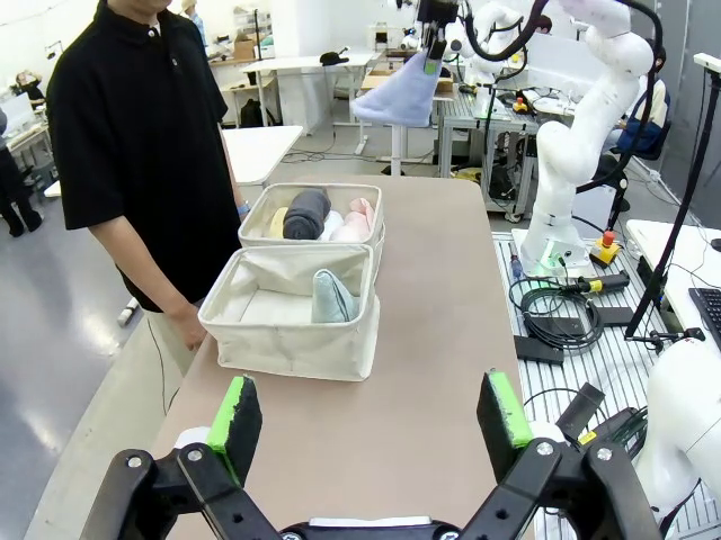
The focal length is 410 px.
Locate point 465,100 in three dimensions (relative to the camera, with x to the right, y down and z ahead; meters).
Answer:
(0.692, -1.123, 2.401)

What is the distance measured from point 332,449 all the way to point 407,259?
49.2 centimetres

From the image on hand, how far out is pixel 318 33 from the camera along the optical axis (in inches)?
149.64

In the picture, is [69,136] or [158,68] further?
[158,68]

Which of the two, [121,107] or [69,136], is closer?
[69,136]

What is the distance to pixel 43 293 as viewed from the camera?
2.273 meters

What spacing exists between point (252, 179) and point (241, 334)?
841mm

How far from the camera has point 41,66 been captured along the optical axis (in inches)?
133.73

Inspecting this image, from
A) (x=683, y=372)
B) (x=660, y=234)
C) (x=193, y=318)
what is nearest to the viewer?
(x=683, y=372)

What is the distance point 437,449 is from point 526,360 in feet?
1.305

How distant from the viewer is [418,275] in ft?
2.921

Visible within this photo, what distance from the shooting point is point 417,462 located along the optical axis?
0.558 meters

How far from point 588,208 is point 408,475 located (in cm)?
232.1

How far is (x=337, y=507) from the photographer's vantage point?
1.663 ft

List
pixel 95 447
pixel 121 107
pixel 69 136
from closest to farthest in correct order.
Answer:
1. pixel 69 136
2. pixel 121 107
3. pixel 95 447

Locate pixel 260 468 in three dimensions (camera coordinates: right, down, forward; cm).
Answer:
(-14.7, 29.2, 55.6)

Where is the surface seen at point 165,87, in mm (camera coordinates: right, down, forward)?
(-367, -358, 659)

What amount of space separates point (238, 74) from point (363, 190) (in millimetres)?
4025

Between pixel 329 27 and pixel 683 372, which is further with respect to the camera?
pixel 329 27

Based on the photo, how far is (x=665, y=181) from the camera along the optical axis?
3.204 metres

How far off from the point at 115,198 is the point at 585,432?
39.47 inches

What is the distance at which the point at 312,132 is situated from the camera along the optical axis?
4642mm

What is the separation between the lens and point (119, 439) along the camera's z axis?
4.858 feet
